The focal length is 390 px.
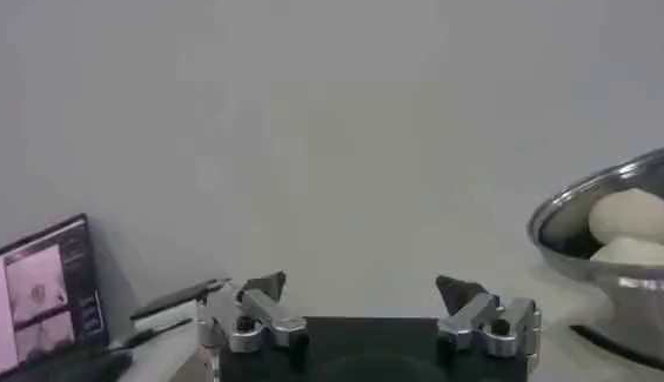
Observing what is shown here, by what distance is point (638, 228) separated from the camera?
0.368 meters

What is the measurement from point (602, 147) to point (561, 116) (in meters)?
0.077

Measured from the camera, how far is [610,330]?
0.885 ft

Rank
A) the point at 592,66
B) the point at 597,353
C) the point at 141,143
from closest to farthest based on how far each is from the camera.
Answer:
the point at 597,353, the point at 592,66, the point at 141,143

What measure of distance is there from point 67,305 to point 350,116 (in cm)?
64.6

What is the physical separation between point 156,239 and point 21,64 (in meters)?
0.432

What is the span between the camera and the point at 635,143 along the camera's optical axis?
0.565m

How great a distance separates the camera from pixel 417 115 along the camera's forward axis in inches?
25.01

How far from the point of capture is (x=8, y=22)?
757mm

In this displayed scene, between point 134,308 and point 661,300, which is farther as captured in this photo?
point 134,308

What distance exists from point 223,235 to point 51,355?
0.396 m

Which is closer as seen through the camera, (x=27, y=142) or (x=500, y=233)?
(x=500, y=233)

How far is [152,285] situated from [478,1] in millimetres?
780

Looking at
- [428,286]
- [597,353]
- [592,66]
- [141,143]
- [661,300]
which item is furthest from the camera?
[141,143]

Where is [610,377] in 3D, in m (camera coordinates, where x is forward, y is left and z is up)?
(0.279, -0.204, -0.137)

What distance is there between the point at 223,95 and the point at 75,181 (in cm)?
35.8

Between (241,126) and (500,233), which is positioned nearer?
(500,233)

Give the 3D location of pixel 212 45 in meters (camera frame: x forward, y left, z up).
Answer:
(0.690, 0.213, 0.260)

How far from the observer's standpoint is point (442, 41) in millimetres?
607

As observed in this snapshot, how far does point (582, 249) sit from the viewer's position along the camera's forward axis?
1.334 ft

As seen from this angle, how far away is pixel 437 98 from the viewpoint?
623 mm

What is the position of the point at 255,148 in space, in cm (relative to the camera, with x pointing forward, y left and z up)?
(70.3, 13.8, 7.7)

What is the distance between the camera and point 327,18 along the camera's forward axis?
2.104 ft
